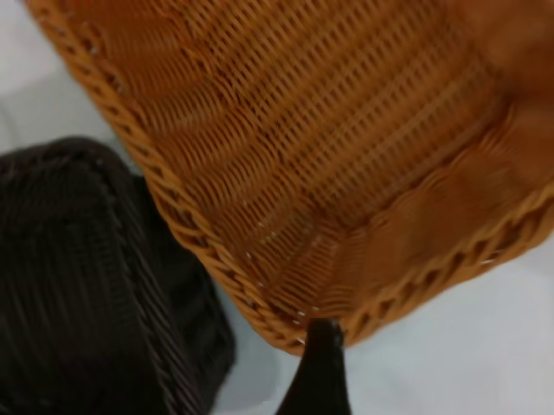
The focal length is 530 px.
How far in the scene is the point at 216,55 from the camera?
337mm

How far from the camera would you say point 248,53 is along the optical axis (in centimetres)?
33.0

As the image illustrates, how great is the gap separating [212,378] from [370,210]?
14.5 cm

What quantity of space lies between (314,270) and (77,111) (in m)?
0.215

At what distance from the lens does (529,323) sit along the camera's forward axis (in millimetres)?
297

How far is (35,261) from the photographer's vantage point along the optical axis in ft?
1.360

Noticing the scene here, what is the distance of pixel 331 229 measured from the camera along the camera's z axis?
0.326 m

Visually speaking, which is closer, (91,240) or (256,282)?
(256,282)

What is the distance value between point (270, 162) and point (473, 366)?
0.171 meters

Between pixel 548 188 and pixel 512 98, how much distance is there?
9.5 centimetres

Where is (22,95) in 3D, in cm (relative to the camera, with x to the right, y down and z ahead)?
(-18.8, -8.8, 40.1)

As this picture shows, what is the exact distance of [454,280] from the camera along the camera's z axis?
22.0 centimetres

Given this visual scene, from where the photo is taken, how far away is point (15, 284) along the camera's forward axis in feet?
1.390

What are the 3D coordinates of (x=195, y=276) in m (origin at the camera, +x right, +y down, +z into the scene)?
(-0.052, 0.043, 0.353)

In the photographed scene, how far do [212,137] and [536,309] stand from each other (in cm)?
20.8

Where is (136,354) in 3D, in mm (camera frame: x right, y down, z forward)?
(-102, 107, 395)

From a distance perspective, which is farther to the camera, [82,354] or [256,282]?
[82,354]

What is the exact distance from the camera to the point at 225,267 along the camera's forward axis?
0.270 metres

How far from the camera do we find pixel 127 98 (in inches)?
11.50

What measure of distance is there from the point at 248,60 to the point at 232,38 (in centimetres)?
1.7
